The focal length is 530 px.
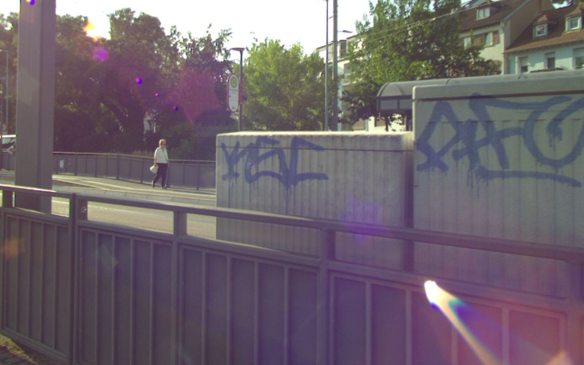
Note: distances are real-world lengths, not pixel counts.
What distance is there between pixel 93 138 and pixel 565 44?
1494 inches

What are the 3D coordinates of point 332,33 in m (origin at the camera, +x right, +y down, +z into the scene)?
(2.43, -8.84, 32.60)

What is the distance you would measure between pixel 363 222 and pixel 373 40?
119 feet

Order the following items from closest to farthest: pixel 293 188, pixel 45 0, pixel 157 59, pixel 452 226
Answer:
pixel 45 0, pixel 452 226, pixel 293 188, pixel 157 59

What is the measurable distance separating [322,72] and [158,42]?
13212mm

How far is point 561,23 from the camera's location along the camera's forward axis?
48120 millimetres

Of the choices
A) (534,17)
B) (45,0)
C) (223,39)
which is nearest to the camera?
(45,0)

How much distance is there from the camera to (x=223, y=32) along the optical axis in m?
49.0

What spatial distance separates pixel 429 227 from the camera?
10.7 m

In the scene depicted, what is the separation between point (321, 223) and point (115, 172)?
11745 mm

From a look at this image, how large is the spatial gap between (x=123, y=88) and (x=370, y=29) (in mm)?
21615

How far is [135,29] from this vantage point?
114 feet

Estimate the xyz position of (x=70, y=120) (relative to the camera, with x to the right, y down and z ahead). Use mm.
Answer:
(-17538, -4688, 40157)

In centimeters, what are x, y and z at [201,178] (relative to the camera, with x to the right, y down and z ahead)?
(-307, -13, 1780)

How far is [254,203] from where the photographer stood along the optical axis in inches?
520

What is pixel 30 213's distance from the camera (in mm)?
11459

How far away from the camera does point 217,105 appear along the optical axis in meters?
39.1

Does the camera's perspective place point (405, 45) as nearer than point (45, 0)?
No

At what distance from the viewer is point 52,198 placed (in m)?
14.9

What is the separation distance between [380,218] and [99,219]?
5776 mm

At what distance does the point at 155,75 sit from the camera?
36.9 meters

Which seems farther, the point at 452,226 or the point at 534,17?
the point at 534,17

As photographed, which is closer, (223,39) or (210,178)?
(210,178)
